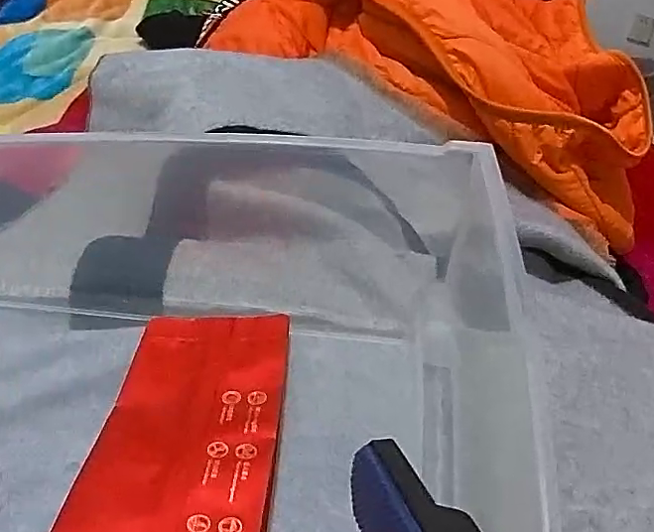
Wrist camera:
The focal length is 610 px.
Question: For this image, is point (147, 465) less than 12 centimeters away from the camera? Yes or no?
Answer: no

Question: For this image, is point (422, 5) less than 20 centimeters away from the camera? Yes or no?
Answer: no

Question: For this image, is point (586, 79) less than 25 centimeters away from the camera? Yes or no?
Answer: no

Question: For this image, is point (595, 141) less than 80 centimeters away from the camera? Yes or no?
Answer: yes

